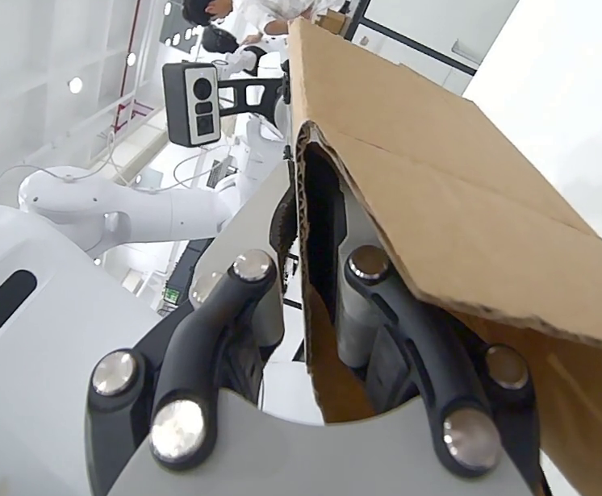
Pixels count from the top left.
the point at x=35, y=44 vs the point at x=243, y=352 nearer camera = The point at x=243, y=352
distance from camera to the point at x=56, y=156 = 18.9 feet
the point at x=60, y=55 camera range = 16.5 feet
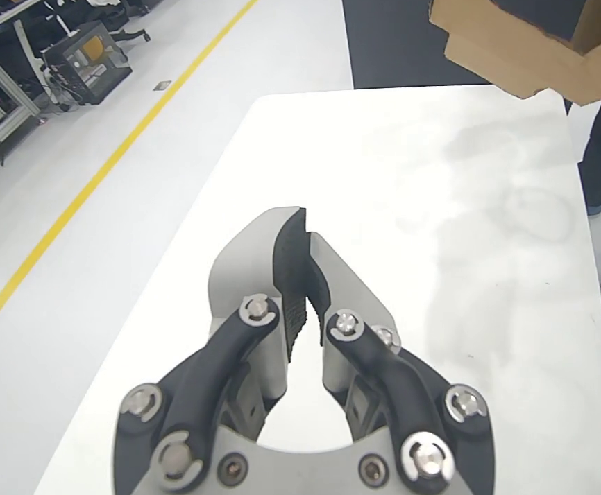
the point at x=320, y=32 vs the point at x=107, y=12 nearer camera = The point at x=320, y=32
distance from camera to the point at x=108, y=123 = 7.3 feet
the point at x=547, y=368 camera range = 1.1 feet
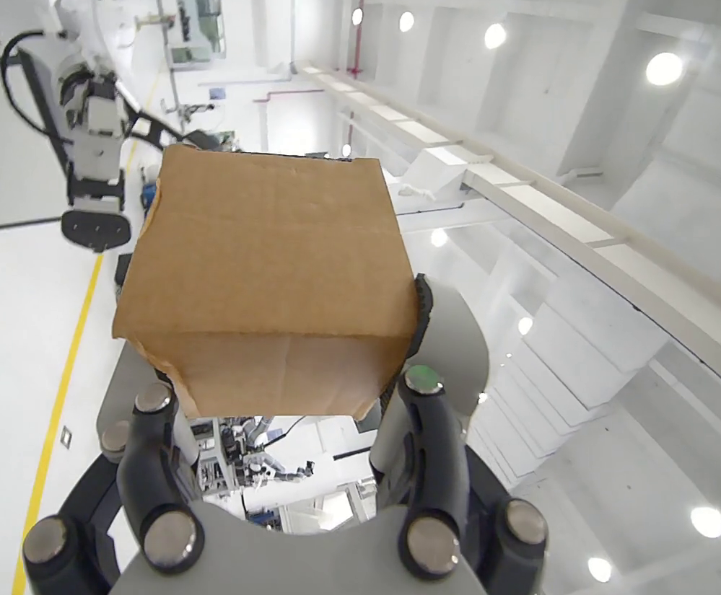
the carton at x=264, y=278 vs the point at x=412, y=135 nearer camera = The carton at x=264, y=278
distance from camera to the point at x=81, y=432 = 6.9 feet
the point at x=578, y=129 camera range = 11.7 feet
